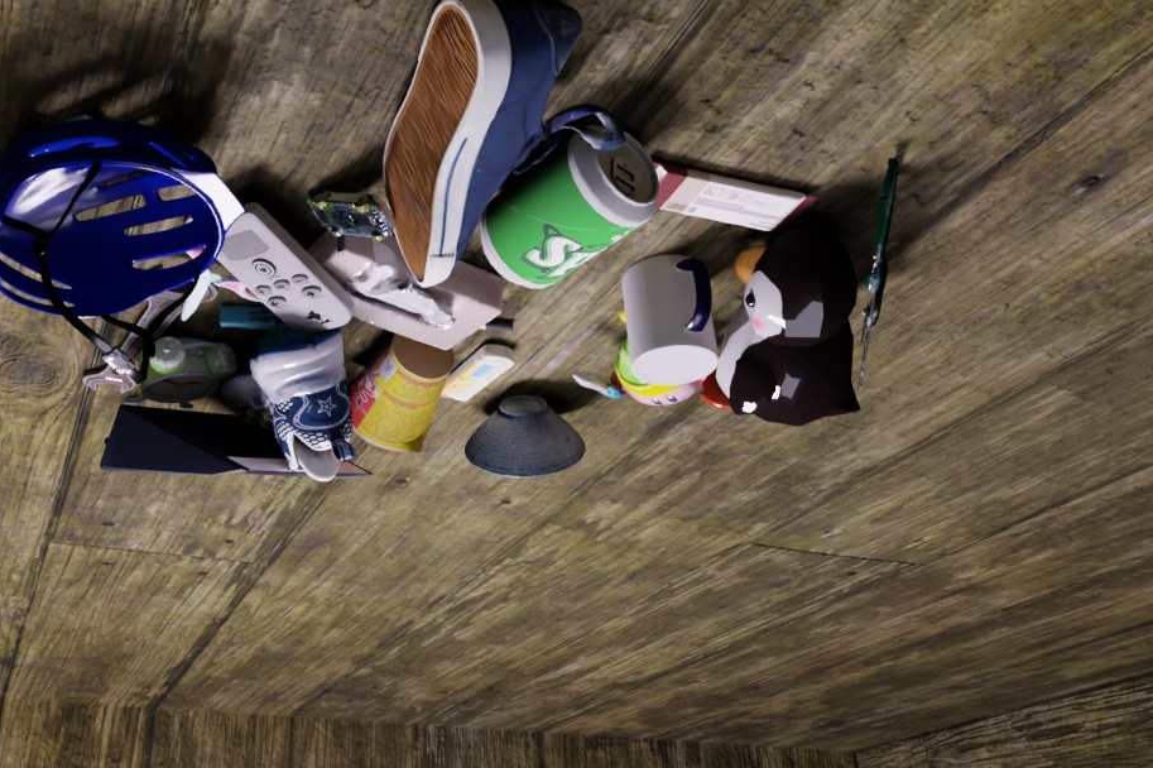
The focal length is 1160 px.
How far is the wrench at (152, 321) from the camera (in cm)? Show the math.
Opposite edges: (209, 269), (117, 389)
Actual size parallel to the image plane ≈ 15.3 cm
Apparent size = √((209 − 117)² + (389 − 269)²) = 151 px
Depth = focal length × actual size ÷ apparent size = 1160 × 15.3 ÷ 151 = 117.5 cm
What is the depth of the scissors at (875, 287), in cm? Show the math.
Opposite edges: (891, 157), (862, 382)
Actual size parallel to the image plane ≈ 19.9 cm
Apparent size = √((891 − 862)² + (382 − 157)²) = 227 px
Depth = focal length × actual size ÷ apparent size = 1160 × 19.9 ÷ 227 = 101.7 cm
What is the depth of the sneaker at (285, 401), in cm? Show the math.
Opposite edges: (285, 326), (285, 470)
Actual size parallel to the image plane ≈ 14.4 cm
Apparent size = 470 − 326 = 144 px
Depth = focal length × actual size ÷ apparent size = 1160 × 14.4 ÷ 144 = 116.0 cm
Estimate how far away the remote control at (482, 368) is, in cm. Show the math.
Opposite edges: (446, 398), (508, 345)
Actual size parallel to the image plane ≈ 8.8 cm
Apparent size = √((508 − 446)² + (398 − 345)²) = 82 px
Depth = focal length × actual size ÷ apparent size = 1160 × 8.8 ÷ 82 = 124.5 cm
